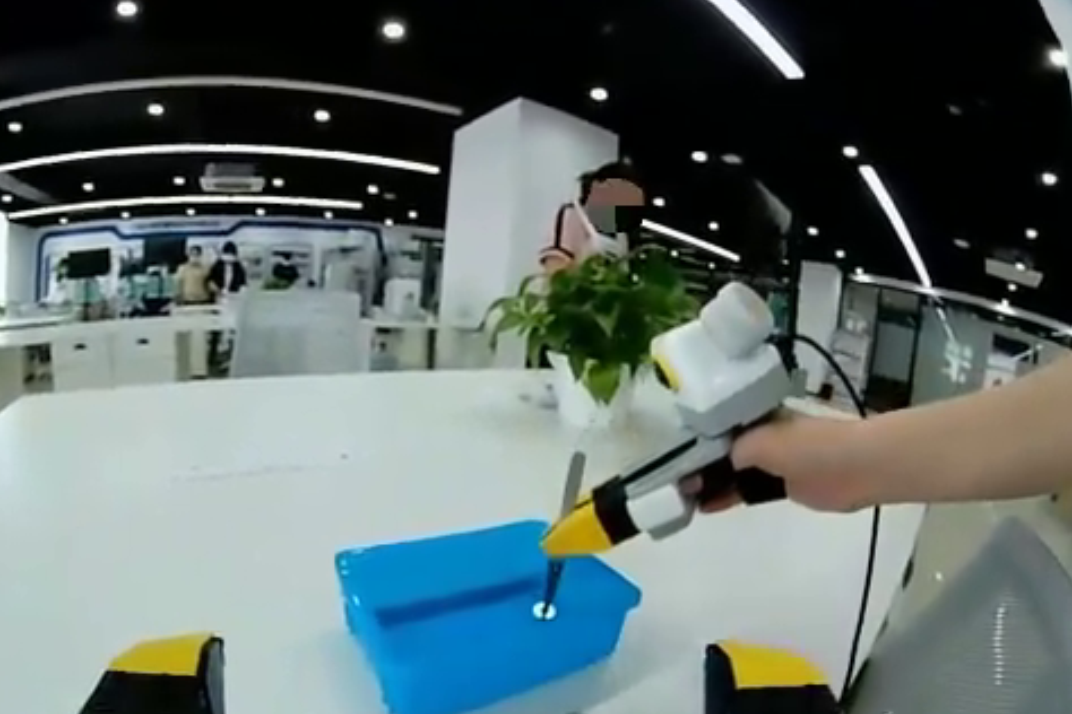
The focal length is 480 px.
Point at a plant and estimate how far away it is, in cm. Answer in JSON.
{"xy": [595, 310], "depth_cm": 71.9}
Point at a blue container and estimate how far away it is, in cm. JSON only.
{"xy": [451, 633], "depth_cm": 30.3}
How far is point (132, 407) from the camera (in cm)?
73.9
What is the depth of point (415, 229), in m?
4.995
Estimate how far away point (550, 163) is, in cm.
294.3
